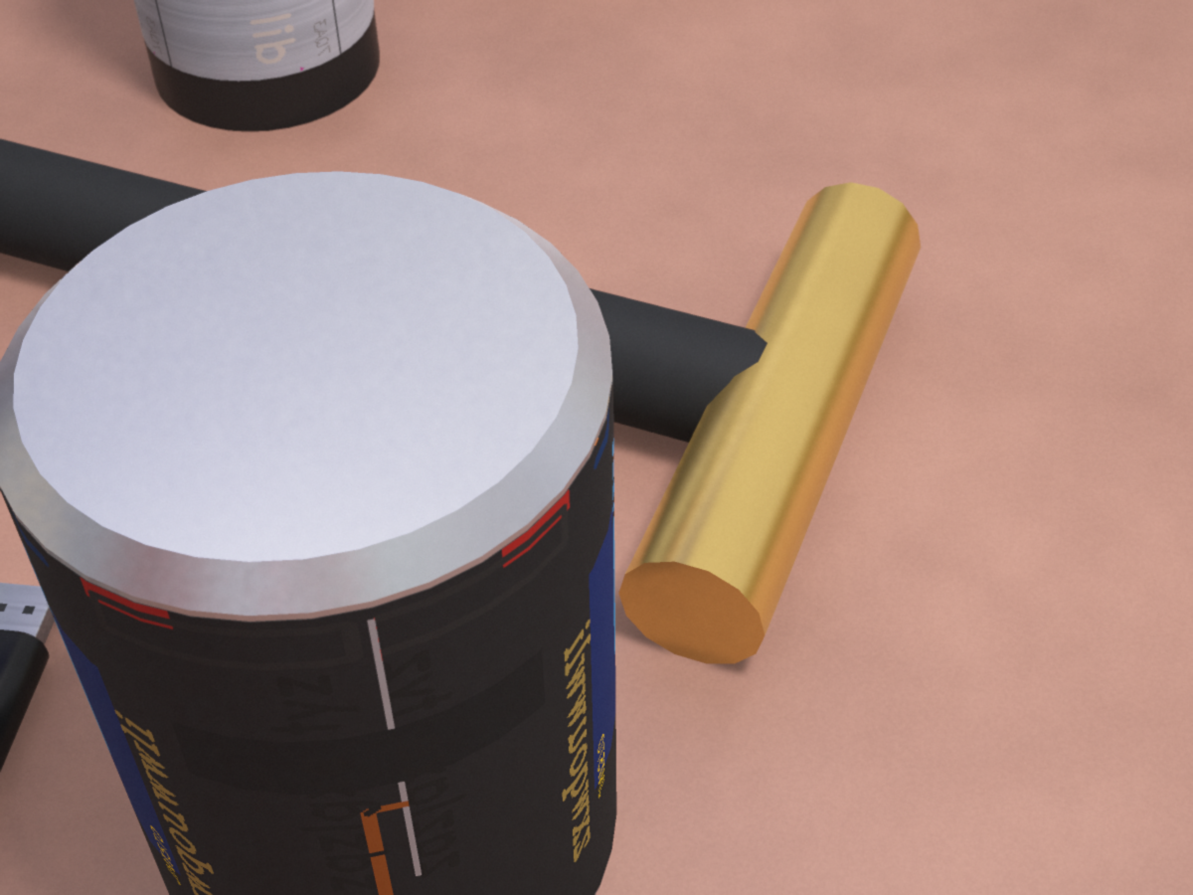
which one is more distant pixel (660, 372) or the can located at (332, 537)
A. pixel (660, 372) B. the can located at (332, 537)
A

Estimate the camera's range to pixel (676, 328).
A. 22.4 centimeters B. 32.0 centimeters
B

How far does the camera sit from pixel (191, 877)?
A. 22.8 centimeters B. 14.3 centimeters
A

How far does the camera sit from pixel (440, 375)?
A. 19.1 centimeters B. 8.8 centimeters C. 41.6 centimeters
A

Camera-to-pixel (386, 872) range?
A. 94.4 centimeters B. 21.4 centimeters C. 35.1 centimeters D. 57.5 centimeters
B

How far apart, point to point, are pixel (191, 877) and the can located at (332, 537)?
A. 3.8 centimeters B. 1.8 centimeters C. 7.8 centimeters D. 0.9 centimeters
C

